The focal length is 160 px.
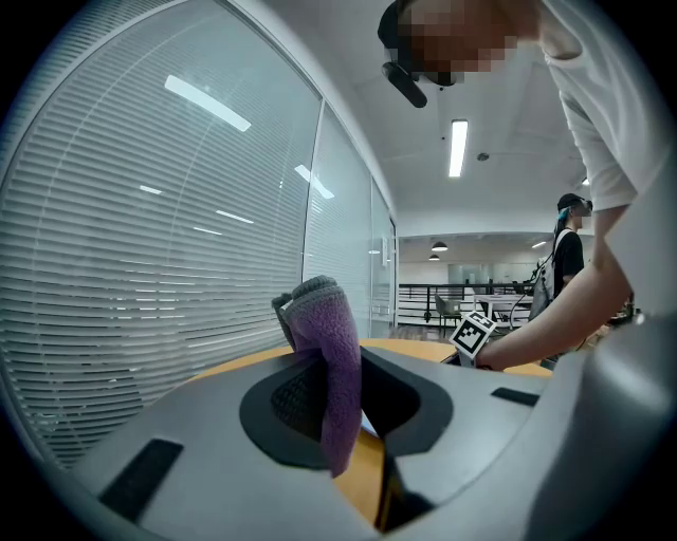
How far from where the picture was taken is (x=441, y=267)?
15.345ft

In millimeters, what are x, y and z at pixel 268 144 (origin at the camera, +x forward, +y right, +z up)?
(568, -327, 550)

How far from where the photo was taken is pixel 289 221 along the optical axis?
71.7 cm

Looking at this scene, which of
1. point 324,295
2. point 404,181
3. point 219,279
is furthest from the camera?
point 404,181

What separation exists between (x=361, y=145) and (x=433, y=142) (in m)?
1.789

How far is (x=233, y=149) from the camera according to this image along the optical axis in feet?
1.436

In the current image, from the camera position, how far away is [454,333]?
28.6cm

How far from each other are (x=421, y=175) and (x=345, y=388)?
163.09 inches

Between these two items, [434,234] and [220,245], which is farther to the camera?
[434,234]

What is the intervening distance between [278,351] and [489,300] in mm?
3094

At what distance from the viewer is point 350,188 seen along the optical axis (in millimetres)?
1325

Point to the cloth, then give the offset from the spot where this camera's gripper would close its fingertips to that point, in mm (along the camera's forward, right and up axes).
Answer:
(343, 364), offset (-27, -7, -2)

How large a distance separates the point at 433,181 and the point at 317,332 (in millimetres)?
4326

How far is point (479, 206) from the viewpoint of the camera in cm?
290.3

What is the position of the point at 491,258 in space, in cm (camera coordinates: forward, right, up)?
(398.3, 474.6, 30.2)

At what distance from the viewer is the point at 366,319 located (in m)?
1.662

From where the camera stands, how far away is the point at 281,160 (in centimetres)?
65.0

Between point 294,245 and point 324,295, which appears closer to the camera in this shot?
point 324,295
